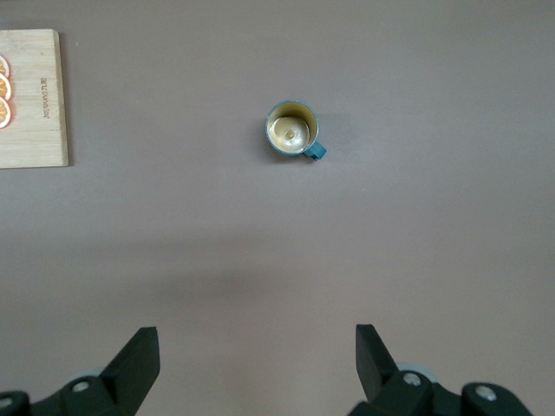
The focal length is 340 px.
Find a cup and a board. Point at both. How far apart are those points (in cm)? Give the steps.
Cup: pixel (291, 123), depth: about 59.3 cm
Board: pixel (33, 139), depth: about 59.7 cm
Gap in the image plane: about 46.5 cm
Depth gap = 59.7 - 59.3 = 0.4 cm
Straight-line distance = sqrt(gap in the image plane^2 + depth gap^2) = sqrt(46.5^2 + 0.4^2) = 46.5 cm
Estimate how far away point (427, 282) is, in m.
0.619
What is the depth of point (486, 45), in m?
0.589
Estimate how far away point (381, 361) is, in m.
0.117
